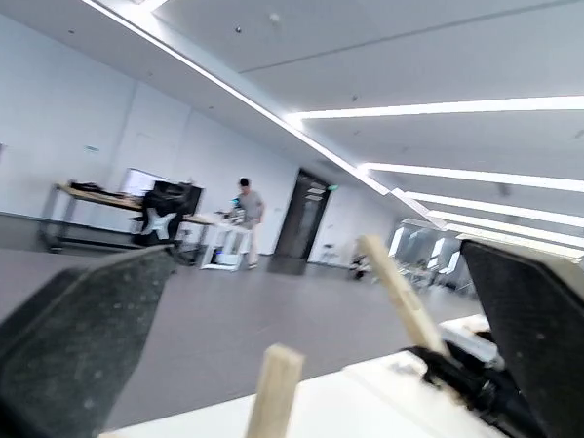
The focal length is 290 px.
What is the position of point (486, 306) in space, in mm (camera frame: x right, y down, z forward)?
(55, 25, 81)

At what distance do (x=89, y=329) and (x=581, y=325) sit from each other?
96mm

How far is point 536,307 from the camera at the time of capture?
6.2cm

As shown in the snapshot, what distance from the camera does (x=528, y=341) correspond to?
0.211 feet

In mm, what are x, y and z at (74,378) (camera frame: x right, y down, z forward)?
(-41, 30, 55)

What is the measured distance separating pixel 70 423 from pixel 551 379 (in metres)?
0.097

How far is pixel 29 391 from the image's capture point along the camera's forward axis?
47mm

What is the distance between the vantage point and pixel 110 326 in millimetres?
64

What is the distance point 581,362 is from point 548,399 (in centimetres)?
1.4

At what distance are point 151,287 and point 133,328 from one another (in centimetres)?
1.2

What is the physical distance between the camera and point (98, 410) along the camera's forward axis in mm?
60

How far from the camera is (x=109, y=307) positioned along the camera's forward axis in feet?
0.212

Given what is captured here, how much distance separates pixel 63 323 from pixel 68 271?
0.012 m

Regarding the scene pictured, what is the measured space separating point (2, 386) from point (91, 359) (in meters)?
0.016

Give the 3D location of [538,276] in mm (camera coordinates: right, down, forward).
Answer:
(53, 12, 62)

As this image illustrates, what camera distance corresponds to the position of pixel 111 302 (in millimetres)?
65

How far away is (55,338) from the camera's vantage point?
0.172 feet

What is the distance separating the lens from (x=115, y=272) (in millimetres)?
68
